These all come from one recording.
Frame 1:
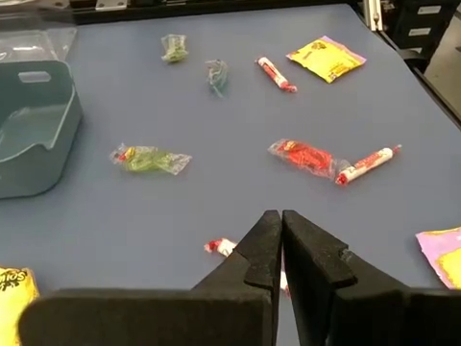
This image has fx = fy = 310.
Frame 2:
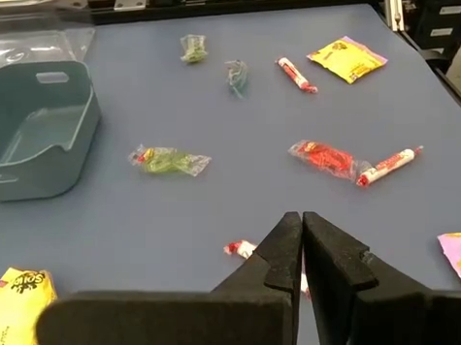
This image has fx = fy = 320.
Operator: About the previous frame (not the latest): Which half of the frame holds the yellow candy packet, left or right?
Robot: Left
